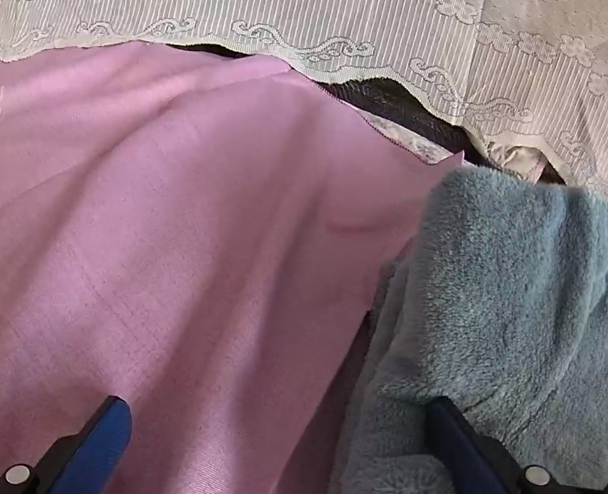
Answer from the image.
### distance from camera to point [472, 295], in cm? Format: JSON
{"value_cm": 11.2}

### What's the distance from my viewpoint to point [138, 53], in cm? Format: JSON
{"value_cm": 32.8}

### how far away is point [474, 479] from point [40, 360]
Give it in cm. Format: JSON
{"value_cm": 14.8}

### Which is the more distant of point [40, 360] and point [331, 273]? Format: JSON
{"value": "point [331, 273]"}

